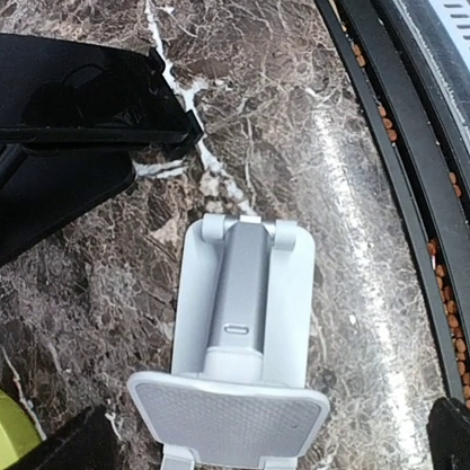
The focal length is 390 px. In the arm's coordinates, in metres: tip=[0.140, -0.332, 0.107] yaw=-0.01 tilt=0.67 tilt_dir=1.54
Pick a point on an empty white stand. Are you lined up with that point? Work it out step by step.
Empty white stand: pixel (241, 337)
Going straight down, the gripper lands at: (272, 414)
Offset right in the image ≈ -0.011 m
Offset up in the image ≈ 0.024 m
Image right, in the arm's axes = (cos(yaw), sin(yaw)) = (cos(-0.01), sin(-0.01)) = (1.000, -0.010)
Image up, in the arm's axes = (-sin(yaw), cos(yaw)) = (0.010, 1.000)
Move = offset right × image right + offset up × image up = -0.011 × (1.000, -0.010) + 0.024 × (0.010, 1.000) = (-0.011, 0.024) m
Goal = tip + move = (0.140, -0.332) + (-0.011, 0.024) = (0.129, -0.308) m
Length of the move = √((-0.011)² + 0.024²) = 0.026 m
Lined up (within 0.02 m)? 0.026 ≥ 0.02, so no
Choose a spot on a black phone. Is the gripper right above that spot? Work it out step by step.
Black phone: pixel (38, 88)
Going straight down, the gripper lands at: (272, 414)
Offset right in the image ≈ -0.098 m
Offset up in the image ≈ 0.123 m
Image right, in the arm's axes = (cos(yaw), sin(yaw)) = (cos(-0.01), sin(-0.01)) = (1.000, -0.010)
Image up, in the arm's axes = (-sin(yaw), cos(yaw)) = (0.010, 1.000)
Move = offset right × image right + offset up × image up = -0.098 × (1.000, -0.010) + 0.123 × (0.010, 1.000) = (-0.097, 0.124) m
Goal = tip + move = (0.140, -0.332) + (-0.097, 0.124) = (0.043, -0.208) m
Length of the move = √((-0.097)² + 0.124²) = 0.157 m
Lined up (within 0.02 m)? 0.157 ≥ 0.02, so no
